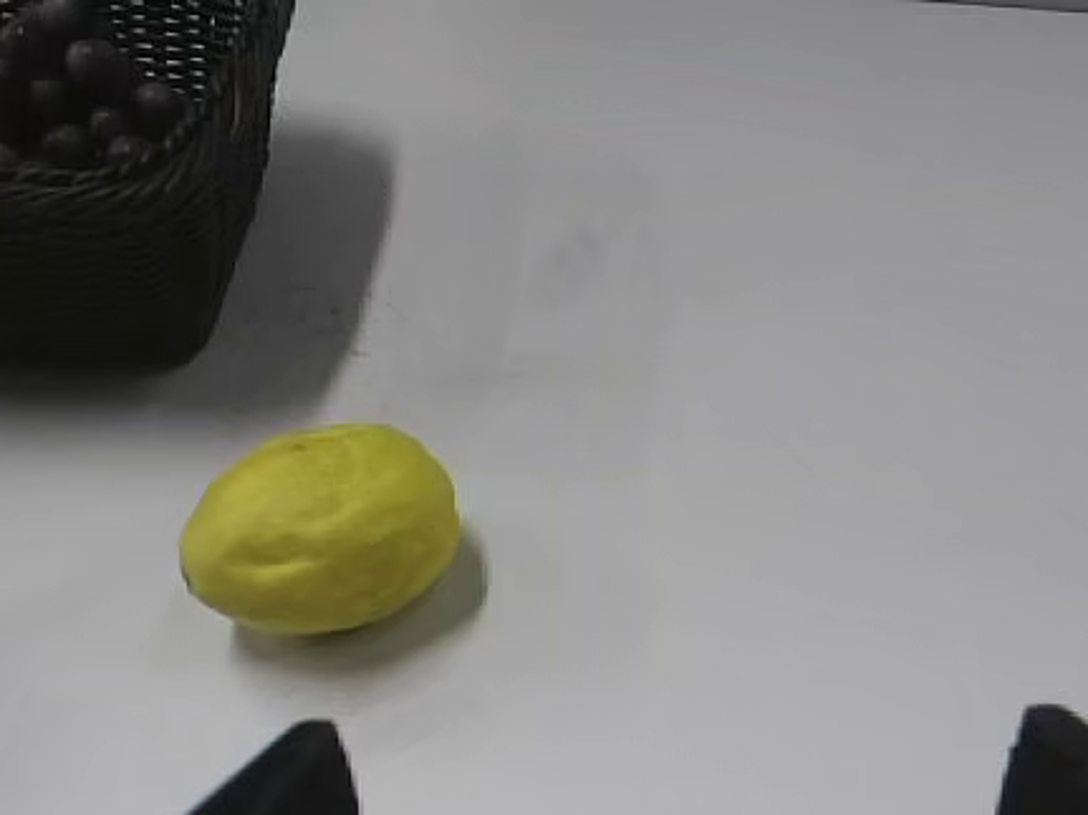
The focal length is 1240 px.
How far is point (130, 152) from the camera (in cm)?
45.9
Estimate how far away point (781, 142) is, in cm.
58.3
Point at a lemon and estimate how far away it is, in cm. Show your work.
Pixel: (324, 526)
Endpoints: (179, 560), (454, 505)
Size in pixels = √((454 − 179)² + (560 − 505)²) = 280 px
Actual size ≈ 8.1 cm
Distance from the camera = focal length × actual size / size in pixels = 1240 × 8.1 / 280 = 35.9 cm
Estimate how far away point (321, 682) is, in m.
0.392
